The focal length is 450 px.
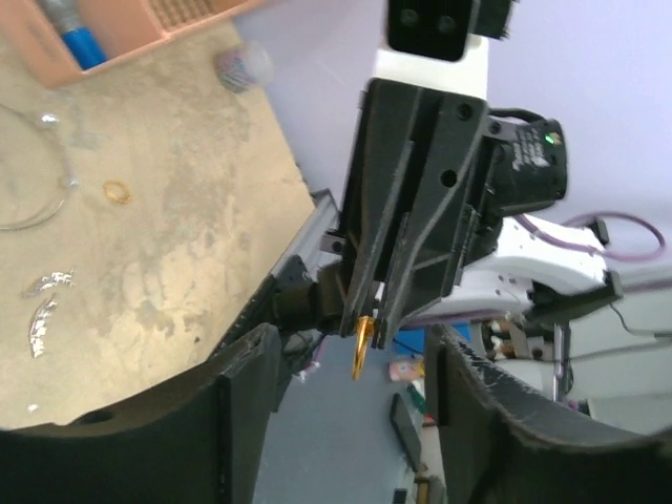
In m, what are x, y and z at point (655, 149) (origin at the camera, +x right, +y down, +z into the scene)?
(0.488, -0.157, 0.640)

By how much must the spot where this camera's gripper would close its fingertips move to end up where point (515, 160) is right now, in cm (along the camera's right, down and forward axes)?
(10.7, -8.5, 12.9)

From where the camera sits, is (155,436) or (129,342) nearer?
(155,436)

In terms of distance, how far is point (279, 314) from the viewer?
1.980 feet

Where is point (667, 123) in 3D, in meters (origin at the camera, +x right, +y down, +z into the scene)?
(0.489, -0.190, 0.617)

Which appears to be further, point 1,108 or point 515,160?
point 1,108

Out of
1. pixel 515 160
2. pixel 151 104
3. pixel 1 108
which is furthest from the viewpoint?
pixel 151 104

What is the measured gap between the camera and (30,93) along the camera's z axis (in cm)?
39.3

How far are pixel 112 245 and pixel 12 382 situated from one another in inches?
5.45

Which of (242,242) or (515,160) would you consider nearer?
(515,160)

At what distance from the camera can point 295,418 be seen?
616 mm

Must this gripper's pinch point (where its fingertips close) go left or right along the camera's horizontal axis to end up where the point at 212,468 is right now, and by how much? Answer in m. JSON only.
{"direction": "left", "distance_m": 0.031}

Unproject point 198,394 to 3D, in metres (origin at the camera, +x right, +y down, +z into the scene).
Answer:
(-0.025, 0.027, 0.087)

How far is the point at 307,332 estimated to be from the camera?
2.148 ft

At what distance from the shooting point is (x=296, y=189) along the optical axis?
2.499 ft

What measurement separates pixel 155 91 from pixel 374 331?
460mm

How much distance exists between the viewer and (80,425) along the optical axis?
0.067 meters

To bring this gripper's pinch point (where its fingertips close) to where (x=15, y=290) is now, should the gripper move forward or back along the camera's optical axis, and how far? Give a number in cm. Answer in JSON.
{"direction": "forward", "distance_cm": 20.5}

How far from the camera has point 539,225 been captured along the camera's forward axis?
0.423 m

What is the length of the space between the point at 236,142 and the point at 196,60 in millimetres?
111

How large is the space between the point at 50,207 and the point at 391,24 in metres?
0.318

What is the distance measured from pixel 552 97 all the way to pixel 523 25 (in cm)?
11.1

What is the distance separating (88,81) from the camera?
1.459ft

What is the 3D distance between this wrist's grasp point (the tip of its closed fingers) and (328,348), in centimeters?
59.6

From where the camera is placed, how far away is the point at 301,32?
0.714m

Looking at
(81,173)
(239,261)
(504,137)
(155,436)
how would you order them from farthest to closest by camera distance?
(239,261), (81,173), (504,137), (155,436)

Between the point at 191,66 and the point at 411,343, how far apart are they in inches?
25.81
